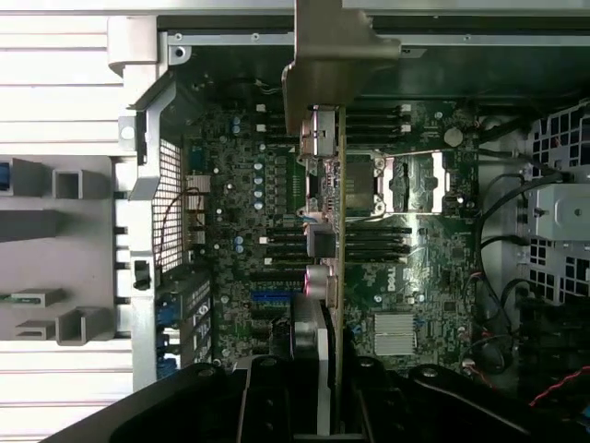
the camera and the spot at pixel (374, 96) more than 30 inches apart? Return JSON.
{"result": false}
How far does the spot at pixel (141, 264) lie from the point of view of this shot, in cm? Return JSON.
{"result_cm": 23.8}
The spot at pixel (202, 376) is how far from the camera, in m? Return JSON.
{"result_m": 0.098}
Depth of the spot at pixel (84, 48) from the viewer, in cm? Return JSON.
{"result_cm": 39.7}
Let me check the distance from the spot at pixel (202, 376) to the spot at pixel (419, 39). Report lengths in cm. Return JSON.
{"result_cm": 23.5}
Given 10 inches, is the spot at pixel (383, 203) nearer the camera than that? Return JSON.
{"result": false}
